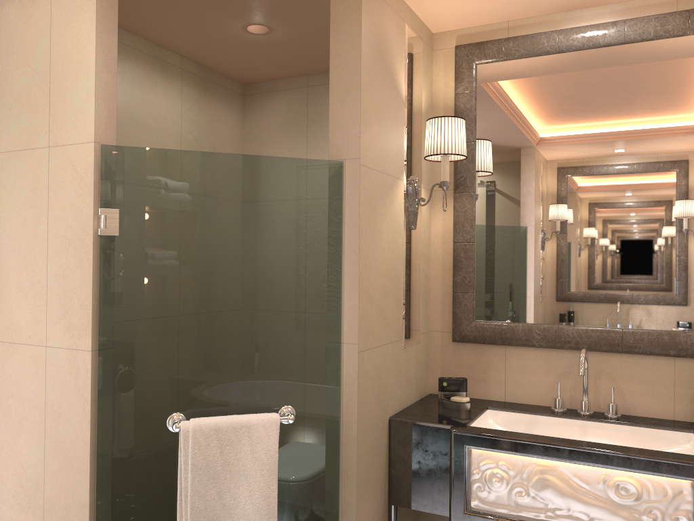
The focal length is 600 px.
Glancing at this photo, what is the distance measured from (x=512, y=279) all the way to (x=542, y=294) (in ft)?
0.44

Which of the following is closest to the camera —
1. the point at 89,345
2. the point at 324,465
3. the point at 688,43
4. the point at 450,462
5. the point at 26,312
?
the point at 89,345

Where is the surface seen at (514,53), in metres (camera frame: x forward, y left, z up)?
(2.55, -0.71, 0.88)

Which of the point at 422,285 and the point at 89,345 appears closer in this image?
the point at 89,345

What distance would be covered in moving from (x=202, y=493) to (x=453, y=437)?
0.87 metres

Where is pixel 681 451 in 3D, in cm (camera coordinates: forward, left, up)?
(214, -119, -68)

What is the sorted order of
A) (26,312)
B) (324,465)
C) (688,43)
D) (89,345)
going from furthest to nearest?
(324,465)
(688,43)
(26,312)
(89,345)

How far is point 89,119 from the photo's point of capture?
1.83 meters

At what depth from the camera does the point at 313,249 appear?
5081mm

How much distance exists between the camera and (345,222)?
2.07 metres

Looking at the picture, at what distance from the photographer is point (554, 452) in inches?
77.8

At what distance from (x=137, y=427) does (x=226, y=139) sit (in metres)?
2.53

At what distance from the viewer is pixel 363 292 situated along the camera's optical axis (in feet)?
6.84

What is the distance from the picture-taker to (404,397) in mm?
2453

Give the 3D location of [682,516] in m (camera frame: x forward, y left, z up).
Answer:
(1.84, -1.03, -0.78)

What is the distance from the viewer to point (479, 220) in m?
2.63

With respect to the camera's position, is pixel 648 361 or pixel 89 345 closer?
pixel 89 345

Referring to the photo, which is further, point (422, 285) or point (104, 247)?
point (104, 247)

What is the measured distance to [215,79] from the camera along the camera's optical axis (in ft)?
10.9

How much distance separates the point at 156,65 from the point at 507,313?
6.66 feet

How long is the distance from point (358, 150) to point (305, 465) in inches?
119

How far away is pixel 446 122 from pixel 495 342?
952 millimetres

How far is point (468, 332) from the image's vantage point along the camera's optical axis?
8.60ft
